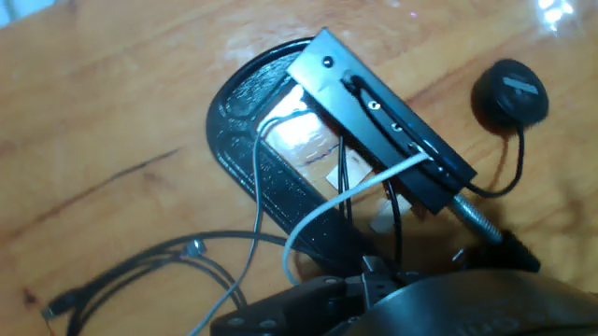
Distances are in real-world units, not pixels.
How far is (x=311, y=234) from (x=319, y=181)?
51mm

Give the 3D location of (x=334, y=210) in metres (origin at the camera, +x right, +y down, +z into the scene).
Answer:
(0.026, 0.036, 0.372)

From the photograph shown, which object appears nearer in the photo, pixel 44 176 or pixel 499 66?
pixel 499 66

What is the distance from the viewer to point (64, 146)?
0.387m

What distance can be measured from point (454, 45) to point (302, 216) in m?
0.213

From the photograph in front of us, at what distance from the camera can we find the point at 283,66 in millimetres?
376

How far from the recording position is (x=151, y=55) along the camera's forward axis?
38.9cm

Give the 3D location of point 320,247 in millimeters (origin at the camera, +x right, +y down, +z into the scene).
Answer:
(14, 69, 372)

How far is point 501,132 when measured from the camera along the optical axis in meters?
0.396

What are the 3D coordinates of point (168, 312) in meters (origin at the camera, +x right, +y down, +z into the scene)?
(-0.125, 0.131, 0.389)

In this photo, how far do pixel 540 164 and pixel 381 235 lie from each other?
164mm

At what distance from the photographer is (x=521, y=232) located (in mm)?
396

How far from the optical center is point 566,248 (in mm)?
396

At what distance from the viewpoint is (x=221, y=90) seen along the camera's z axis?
1.241 feet

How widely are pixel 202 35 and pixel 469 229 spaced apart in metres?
0.298

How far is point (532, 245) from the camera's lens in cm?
39.6

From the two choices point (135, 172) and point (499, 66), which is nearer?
point (499, 66)

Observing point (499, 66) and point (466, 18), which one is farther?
point (466, 18)

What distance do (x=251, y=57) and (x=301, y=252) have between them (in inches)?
7.25

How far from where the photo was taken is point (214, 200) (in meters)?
0.389

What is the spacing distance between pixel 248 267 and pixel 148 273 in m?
0.091
